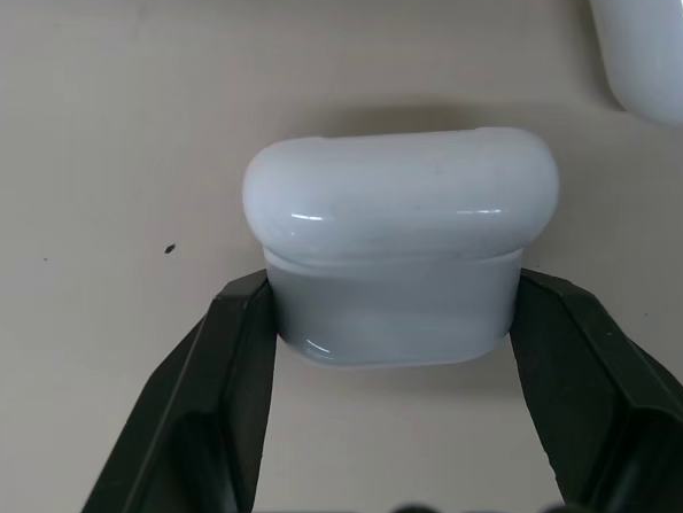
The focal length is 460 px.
The scene depth at the white case at (397, 258) is 77 mm.
The scene depth at pixel (572, 111) is 86 mm.
The scene depth at pixel (257, 65) is 86 mm.
The scene depth at pixel (552, 191) is 72 mm.
The scene depth at pixel (165, 54) is 87 mm.
The scene depth at pixel (367, 332) is 86 mm.
The depth of pixel (189, 235) is 98 mm.
Along the camera's viewing axis, pixel (674, 82) is 69 mm out.
